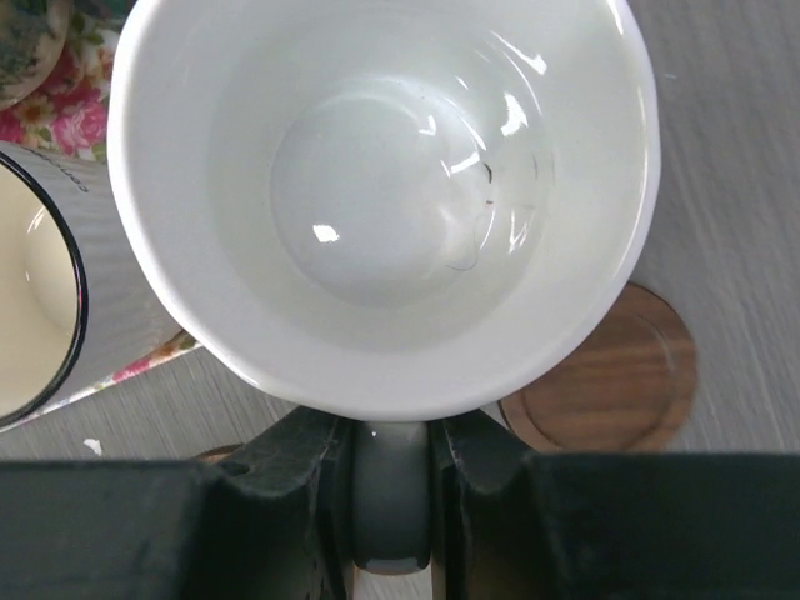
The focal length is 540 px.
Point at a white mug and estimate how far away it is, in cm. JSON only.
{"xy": [400, 146], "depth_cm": 12.4}
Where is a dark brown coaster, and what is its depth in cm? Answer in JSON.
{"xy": [606, 405], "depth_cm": 24.3}
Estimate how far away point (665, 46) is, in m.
0.23
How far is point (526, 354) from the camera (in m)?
0.09
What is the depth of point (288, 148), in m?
0.12
